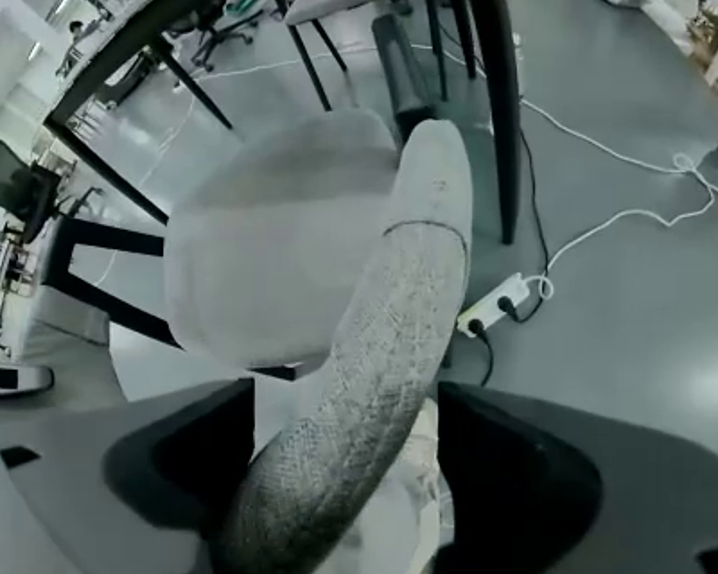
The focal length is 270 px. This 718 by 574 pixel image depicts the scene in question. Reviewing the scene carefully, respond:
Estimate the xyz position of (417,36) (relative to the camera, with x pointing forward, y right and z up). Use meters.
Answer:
(0.952, 0.295, 1.175)

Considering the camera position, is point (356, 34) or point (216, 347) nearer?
point (216, 347)

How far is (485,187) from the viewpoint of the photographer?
710mm

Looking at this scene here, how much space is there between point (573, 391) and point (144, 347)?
1499mm

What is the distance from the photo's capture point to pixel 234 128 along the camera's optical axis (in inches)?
45.74

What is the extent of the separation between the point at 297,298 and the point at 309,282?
0.021 m

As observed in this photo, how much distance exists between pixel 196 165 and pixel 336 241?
1.380 metres

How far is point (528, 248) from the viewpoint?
0.635 metres

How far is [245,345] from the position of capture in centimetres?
32.7

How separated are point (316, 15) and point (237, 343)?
86.5 centimetres

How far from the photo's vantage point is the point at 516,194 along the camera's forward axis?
18.71 inches

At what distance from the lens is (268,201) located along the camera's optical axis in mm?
345

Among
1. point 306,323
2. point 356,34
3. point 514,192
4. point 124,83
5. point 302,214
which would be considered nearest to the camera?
point 306,323

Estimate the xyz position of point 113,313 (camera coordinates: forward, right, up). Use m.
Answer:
(0.316, -0.360, -0.049)

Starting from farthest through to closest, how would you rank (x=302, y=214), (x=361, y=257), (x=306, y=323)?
(x=302, y=214), (x=306, y=323), (x=361, y=257)

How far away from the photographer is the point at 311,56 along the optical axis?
3.742ft

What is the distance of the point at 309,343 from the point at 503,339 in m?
0.523

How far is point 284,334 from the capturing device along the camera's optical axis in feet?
0.989

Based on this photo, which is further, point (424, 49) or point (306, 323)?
point (424, 49)

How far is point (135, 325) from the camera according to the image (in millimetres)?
344

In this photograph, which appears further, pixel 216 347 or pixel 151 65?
pixel 151 65

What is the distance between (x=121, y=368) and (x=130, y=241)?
1.083 metres

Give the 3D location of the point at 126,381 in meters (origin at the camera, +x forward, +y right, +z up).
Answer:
(0.985, -1.052, -0.466)
